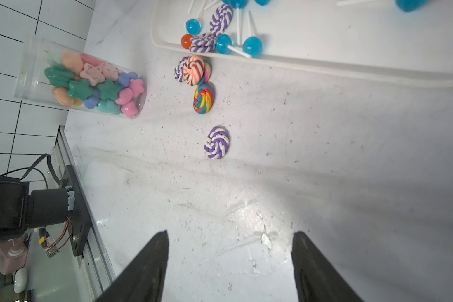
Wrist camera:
Side offset from my fingertips to the white tray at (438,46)?
1) 3.7 in left 2) 3.7 in right
2) 3.7 in right
Work out how far left or right the purple-and-white swirl disc at (216,145) is from the claw.
0.5 in left
Find the depth of the purple-and-white swirl disc at (216,145).
1) 22.2 in 2) 40.7 in 3) 12.1 in 4) 6.6 in
4) 6.6 in
